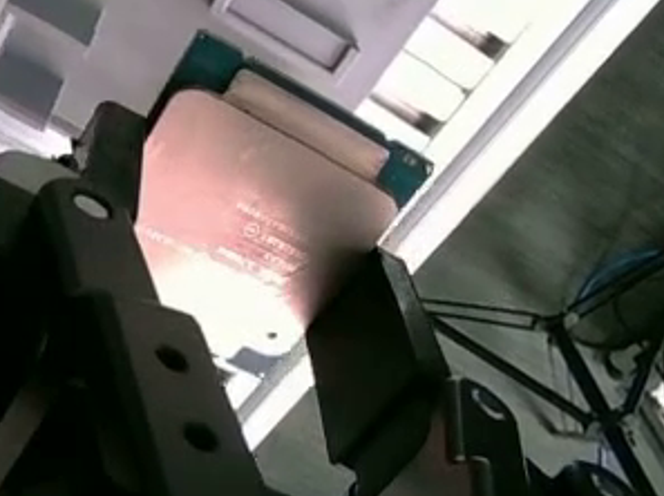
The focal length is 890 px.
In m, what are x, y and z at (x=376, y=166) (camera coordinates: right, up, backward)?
(0.007, 0.013, -0.145)

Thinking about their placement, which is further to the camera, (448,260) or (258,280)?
(448,260)

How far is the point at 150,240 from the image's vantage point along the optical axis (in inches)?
5.64

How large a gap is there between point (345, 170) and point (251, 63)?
2.2 cm

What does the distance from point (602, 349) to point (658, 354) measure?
0.301m

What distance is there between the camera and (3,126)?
0.359 metres

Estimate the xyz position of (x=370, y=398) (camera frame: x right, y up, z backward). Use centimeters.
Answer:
(0.5, -2.2, -13.4)

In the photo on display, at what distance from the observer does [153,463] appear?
0.071m

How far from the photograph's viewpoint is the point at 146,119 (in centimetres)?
13.9

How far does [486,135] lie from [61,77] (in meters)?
0.178

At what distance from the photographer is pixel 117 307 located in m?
0.086

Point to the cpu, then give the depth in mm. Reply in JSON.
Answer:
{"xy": [255, 217], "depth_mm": 145}

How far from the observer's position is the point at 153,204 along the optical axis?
0.459ft

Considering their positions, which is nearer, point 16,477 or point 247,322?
point 16,477

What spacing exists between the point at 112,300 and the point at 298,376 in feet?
1.194

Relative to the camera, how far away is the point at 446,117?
383 mm

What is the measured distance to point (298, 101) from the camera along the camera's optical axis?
5.44 inches

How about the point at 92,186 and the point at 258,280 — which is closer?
the point at 92,186
